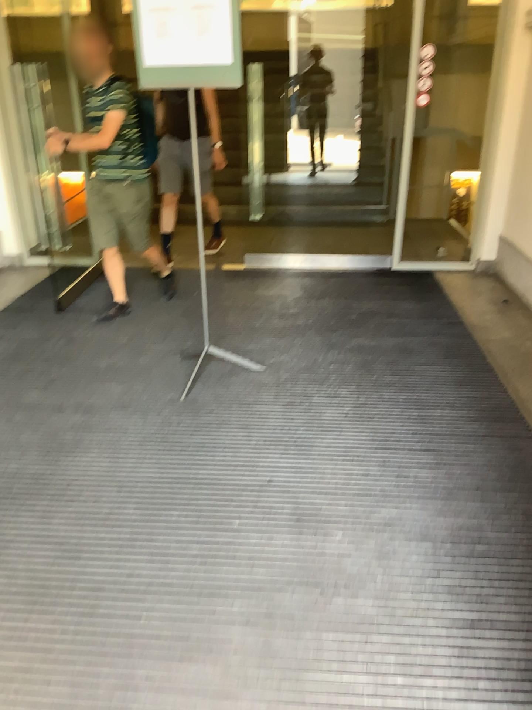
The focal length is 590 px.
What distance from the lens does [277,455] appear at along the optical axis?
2494mm

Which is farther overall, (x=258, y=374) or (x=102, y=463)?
(x=258, y=374)

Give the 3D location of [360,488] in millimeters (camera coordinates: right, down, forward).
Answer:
(367, 543, 2281)

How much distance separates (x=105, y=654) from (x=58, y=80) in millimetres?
3321

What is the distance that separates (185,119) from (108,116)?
1.14 m

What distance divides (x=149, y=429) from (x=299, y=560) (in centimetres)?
103

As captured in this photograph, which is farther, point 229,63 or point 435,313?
point 435,313

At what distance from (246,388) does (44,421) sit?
38.7 inches

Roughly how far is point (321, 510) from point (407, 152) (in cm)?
338

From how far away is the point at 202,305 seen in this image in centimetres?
318

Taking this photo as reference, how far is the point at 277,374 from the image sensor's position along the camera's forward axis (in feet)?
10.4

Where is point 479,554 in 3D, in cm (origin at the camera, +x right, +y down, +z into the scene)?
(71, 68, 196)

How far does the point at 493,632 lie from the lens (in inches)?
66.1

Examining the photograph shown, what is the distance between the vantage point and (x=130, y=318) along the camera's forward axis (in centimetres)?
392

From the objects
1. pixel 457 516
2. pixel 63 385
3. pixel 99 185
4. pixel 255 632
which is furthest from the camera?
pixel 99 185

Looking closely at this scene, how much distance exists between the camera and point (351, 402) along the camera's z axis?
9.48 feet

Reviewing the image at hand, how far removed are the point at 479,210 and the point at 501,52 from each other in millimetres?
1132

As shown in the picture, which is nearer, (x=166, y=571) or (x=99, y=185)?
(x=166, y=571)

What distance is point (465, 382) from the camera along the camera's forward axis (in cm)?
305

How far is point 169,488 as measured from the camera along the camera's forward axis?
7.54 feet

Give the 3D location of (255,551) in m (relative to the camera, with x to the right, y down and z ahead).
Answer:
(-0.03, 0.69, 1.98)

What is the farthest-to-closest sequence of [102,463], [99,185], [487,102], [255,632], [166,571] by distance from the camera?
[487,102] → [99,185] → [102,463] → [166,571] → [255,632]

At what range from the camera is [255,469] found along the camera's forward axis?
2408mm
